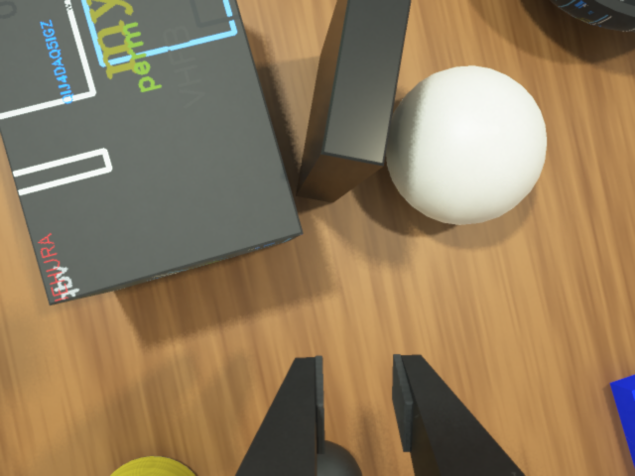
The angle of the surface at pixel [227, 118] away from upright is 90°.
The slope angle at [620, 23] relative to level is 82°.
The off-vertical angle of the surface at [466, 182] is 53°.
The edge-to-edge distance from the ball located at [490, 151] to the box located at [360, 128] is 0.6 in.
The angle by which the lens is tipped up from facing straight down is 6°.
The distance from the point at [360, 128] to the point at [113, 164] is 3.4 in.
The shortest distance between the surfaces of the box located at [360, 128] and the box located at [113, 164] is 0.4 in.
